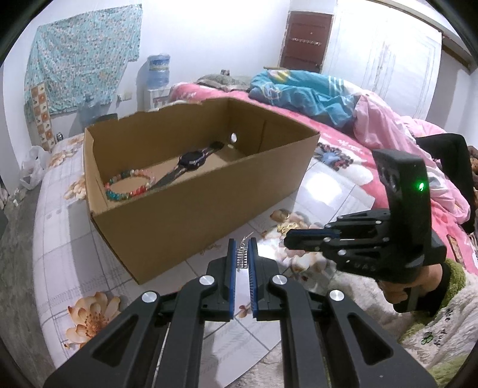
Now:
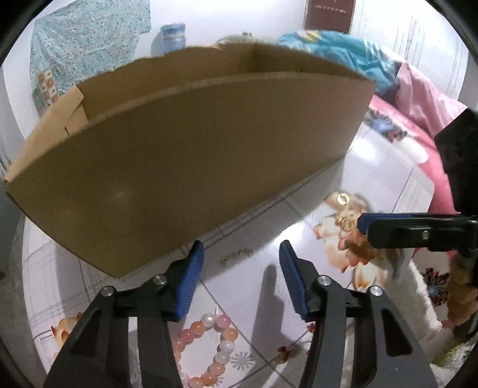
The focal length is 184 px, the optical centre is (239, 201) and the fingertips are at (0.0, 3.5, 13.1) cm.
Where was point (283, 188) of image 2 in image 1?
[251, 218]
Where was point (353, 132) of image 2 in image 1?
[303, 171]
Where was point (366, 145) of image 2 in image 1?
[313, 175]
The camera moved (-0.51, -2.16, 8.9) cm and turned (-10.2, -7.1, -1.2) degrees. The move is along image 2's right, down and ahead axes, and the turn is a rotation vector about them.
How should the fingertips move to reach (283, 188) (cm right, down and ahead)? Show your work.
In image 1: (251, 218)
Lens distortion: small
With the camera's turn undone = (251, 218) rotated by (10.2, 7.1, 1.2) degrees = (274, 186)
Shift in x = 274 - 283 = -9 px, too small to triangulate
Depth by eye ≈ 16.8 cm
Right of the camera = (x - centre x) · depth / focal length = (283 - 239) · 16.8 / 184 = 4.0 cm
Down from the camera = (y - centre y) · depth / focal length = (188 - 201) · 16.8 / 184 = -1.2 cm
From the fingertips = (right, down, depth) - fingertips = (4.0, -1.2, 16.8) - (0.0, 3.5, 13.1) = (4.0, -4.7, 3.7) cm
Between the fingers? no
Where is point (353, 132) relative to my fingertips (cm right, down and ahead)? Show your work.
In image 1: (303, 171)
Lens distortion: too large to triangulate
Depth by eye ≈ 17.6 cm
Right of the camera ≈ 13.5 cm
Down from the camera ≈ -8.2 cm
From the fingertips = (right, down, depth) - fingertips = (13.5, -8.2, 17.6) - (0.0, 3.5, 13.1) = (13.5, -11.7, 4.5) cm
Between the fingers? no
